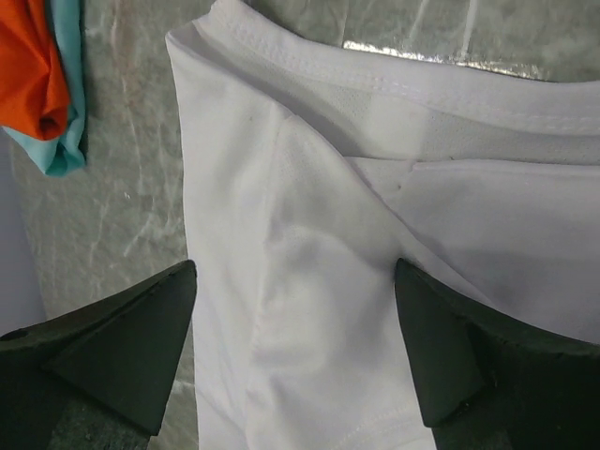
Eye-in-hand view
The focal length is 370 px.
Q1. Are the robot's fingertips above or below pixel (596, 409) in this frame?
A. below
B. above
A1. B. above

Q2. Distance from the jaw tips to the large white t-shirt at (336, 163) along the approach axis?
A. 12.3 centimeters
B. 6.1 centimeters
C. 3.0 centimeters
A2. C. 3.0 centimeters

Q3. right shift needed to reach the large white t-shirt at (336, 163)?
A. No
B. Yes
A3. B. Yes

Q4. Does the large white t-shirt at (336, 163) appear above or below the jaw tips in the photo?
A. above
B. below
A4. A. above

